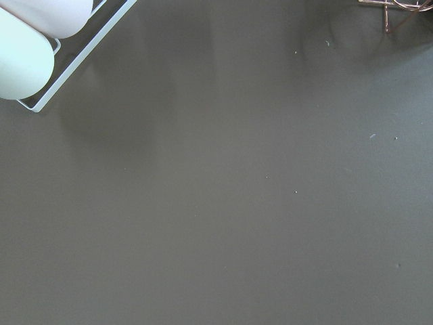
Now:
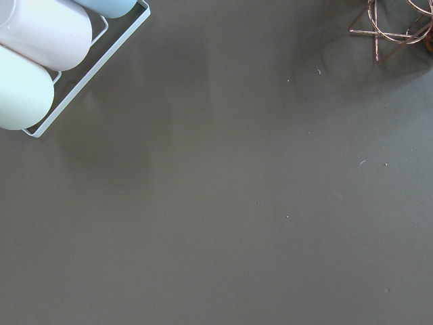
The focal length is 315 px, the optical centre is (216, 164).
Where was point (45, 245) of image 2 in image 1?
[48, 223]
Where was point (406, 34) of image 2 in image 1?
[416, 4]
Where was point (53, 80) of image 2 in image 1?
[53, 50]
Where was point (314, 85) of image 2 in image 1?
[322, 57]
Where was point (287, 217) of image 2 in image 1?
[295, 192]
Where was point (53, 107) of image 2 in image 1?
[52, 79]
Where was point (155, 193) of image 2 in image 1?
[160, 169]
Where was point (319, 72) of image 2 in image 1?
[328, 43]
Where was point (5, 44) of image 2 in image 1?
[5, 5]
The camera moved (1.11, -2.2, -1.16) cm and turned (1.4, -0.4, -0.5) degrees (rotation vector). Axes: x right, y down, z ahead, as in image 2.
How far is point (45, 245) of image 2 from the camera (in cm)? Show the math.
Match in image 1: (48, 223)
Lens distortion: small
Corrected for the turn = (48, 223) rotated by (-1.4, 0.4, 0.5) degrees = (49, 229)
Disparity in y = 229 - 245 = -16 px
Pixels from centre = 229 - 164 = 65 px
Depth = (focal length · move down - pixels from centre · move ahead) / disparity = (315 · (-2.2) - 65 · (-1.16)) / (-16) = (-693 - (-75.4)) / (-16) = -617.6 / (-16) = 38.6 cm
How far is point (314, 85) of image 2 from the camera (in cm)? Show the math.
Match in image 1: (322, 57)
Lens distortion: small
Corrected for the turn = (322, 57) rotated by (-1.4, 0.4, 0.5) degrees = (324, 66)
Disparity in y = 66 - 85 = -19 px
Pixels from centre = 66 - 164 = -98 px
Depth = (focal length · move down - pixels from centre · move ahead) / disparity = (315 · (-2.2) - (-98) · (-1.16)) / (-19) = (-693 - 113.68) / (-19) = -806.68 / (-19) = 42.5 cm
